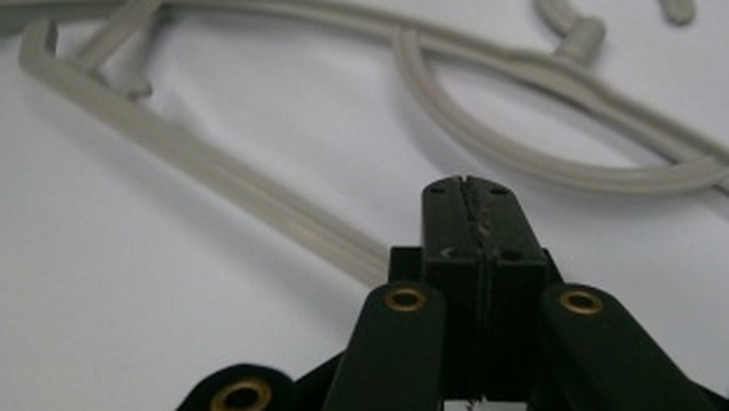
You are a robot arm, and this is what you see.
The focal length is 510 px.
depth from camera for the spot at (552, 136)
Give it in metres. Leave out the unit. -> 0.172
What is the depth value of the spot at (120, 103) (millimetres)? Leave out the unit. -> 195
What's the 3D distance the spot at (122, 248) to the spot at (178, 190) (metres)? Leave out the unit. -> 0.025
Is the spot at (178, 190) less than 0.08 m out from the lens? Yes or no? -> no
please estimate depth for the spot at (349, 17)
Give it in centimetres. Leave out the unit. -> 20.9
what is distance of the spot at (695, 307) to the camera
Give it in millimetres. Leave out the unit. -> 138
